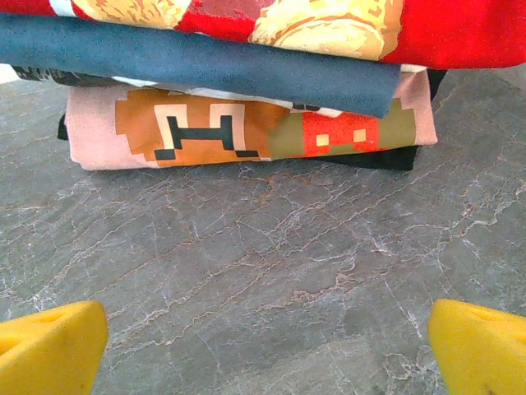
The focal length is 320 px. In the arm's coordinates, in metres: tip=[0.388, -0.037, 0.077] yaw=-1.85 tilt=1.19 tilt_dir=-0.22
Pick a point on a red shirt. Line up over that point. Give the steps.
Red shirt: pixel (460, 33)
Spot straight below the gripper: (287, 370)
Offset right in the image ≈ 0.083 m
Offset up in the image ≈ 0.099 m
Image right, in the arm's axes = (cos(yaw), sin(yaw)) = (cos(-1.85), sin(-1.85)) = (-0.276, -0.961)
Image up, in the arm's axes = (-sin(yaw), cos(yaw)) = (0.961, -0.276)
Move = offset right · image right + offset up · image up = 0.083 · (-0.276, -0.961) + 0.099 · (0.961, -0.276) = (0.072, -0.107) m
New position = tip + move = (0.388, -0.037) + (0.072, -0.107) = (0.460, -0.144) m
Length of the move = √(0.072² + (-0.107)²) = 0.129 m
Lined up before moving (within 0.02 m)? 0.129 ≥ 0.02, so no
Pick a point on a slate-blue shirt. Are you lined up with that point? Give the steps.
Slate-blue shirt: pixel (205, 62)
Spot straight below the gripper: (287, 370)
Offset right in the image ≈ -0.025 m
Offset up in the image ≈ 0.107 m
Image right, in the arm's axes = (cos(yaw), sin(yaw)) = (cos(-1.85), sin(-1.85)) = (-0.276, -0.961)
Image up, in the arm's axes = (-sin(yaw), cos(yaw)) = (0.961, -0.276)
Move = offset right · image right + offset up · image up = -0.025 · (-0.276, -0.961) + 0.107 · (0.961, -0.276) = (0.110, -0.006) m
New position = tip + move = (0.388, -0.037) + (0.110, -0.006) = (0.498, -0.043) m
Length of the move = √(0.110² + (-0.006)²) = 0.110 m
Lined up (within 0.02 m)? 0.110 ≥ 0.02, so no
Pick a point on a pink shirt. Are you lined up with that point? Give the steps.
Pink shirt: pixel (246, 132)
Spot straight below the gripper: (287, 370)
Offset right in the image ≈ -0.014 m
Offset up in the image ≈ 0.114 m
Image right, in the arm's axes = (cos(yaw), sin(yaw)) = (cos(-1.85), sin(-1.85)) = (-0.276, -0.961)
Image up, in the arm's axes = (-sin(yaw), cos(yaw)) = (0.961, -0.276)
Move = offset right · image right + offset up · image up = -0.014 · (-0.276, -0.961) + 0.114 · (0.961, -0.276) = (0.113, -0.018) m
New position = tip + move = (0.388, -0.037) + (0.113, -0.018) = (0.501, -0.055) m
Length of the move = √(0.113² + (-0.018)²) = 0.114 m
Lined up (within 0.02 m)? 0.114 ≥ 0.02, so no
